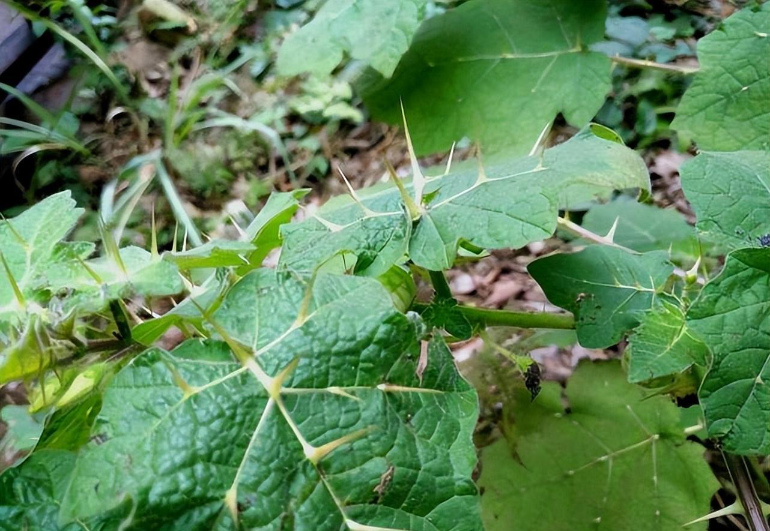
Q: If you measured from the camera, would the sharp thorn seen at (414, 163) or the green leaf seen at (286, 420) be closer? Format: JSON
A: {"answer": "green leaf"}
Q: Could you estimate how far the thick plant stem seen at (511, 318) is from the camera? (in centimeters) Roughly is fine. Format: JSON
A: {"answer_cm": 34}
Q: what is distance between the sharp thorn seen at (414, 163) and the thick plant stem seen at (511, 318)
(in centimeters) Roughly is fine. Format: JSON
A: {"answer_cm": 7}
